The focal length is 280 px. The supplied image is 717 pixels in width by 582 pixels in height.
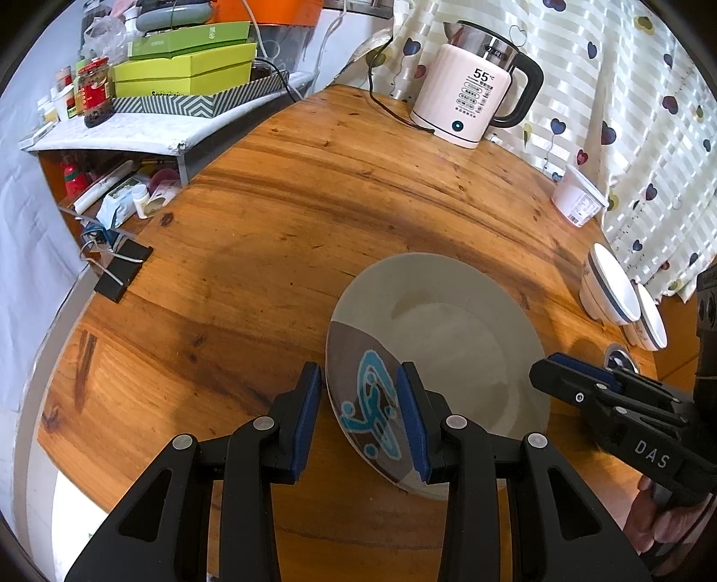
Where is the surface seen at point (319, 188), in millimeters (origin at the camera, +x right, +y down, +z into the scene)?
(-34, -103, 239)

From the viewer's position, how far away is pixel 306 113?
338 mm

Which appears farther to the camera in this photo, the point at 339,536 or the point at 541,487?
the point at 339,536

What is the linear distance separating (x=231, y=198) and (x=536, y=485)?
259mm

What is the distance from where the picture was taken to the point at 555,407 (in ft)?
0.580

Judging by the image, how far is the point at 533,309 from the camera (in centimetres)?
22.9

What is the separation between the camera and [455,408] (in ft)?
0.459

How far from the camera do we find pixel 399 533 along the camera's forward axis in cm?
11.0

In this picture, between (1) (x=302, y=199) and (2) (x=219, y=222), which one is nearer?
(2) (x=219, y=222)

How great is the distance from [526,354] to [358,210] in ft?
0.588

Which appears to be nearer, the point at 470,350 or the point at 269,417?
the point at 269,417

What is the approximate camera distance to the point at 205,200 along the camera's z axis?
0.655ft

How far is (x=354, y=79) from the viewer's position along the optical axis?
502 millimetres

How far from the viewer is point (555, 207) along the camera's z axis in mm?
417

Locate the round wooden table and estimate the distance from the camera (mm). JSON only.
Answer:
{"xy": [314, 202], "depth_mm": 227}

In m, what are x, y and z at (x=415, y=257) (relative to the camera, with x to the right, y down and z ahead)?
(0.037, -0.027, 0.169)

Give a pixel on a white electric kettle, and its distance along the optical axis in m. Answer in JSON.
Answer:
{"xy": [471, 90], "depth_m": 0.325}

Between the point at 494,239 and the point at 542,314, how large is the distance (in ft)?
0.318

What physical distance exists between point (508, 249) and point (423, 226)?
11.1cm

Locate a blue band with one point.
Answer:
(610,287)
